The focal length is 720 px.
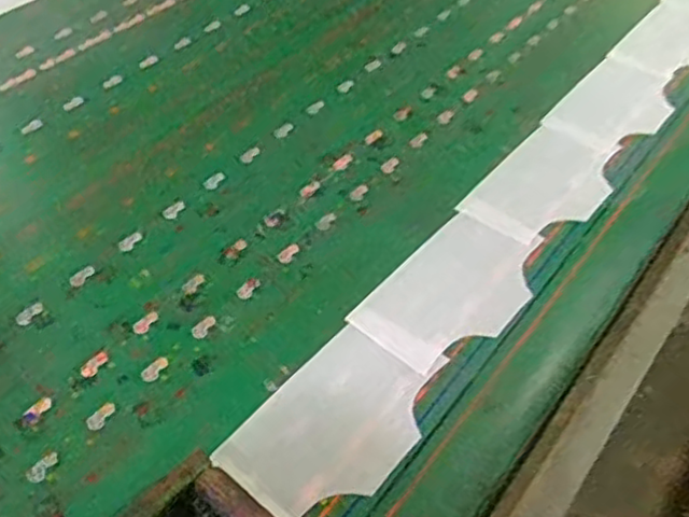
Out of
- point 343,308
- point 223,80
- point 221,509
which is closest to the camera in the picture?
point 221,509

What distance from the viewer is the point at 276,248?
0.87 metres

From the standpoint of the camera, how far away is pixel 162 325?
75.8 cm

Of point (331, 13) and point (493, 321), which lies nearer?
point (493, 321)

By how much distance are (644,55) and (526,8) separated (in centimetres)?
22.6

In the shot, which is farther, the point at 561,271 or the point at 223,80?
the point at 223,80

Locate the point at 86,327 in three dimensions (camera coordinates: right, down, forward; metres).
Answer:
(-0.280, 0.075, 0.735)

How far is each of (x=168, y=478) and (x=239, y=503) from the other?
6.5 centimetres

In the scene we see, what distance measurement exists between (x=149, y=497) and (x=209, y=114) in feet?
2.02

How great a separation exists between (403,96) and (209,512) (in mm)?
748

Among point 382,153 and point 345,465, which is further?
point 382,153

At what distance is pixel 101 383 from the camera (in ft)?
2.27

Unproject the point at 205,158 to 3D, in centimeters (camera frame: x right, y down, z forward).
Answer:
(-19.3, -13.2, 96.1)

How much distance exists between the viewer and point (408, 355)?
793 millimetres

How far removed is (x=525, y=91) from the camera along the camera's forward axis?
124.3 centimetres

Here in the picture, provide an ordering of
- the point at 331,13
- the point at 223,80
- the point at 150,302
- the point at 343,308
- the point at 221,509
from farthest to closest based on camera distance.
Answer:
the point at 331,13, the point at 223,80, the point at 343,308, the point at 150,302, the point at 221,509

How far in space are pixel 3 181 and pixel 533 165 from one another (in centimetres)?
74.8

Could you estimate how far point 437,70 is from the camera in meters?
1.20

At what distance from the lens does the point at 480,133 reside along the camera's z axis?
44.15 inches

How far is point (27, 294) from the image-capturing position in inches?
29.90

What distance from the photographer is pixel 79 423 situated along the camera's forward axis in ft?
2.16

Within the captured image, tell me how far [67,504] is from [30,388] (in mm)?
131

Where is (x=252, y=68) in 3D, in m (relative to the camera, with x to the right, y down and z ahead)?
(-0.158, -0.304, 1.189)
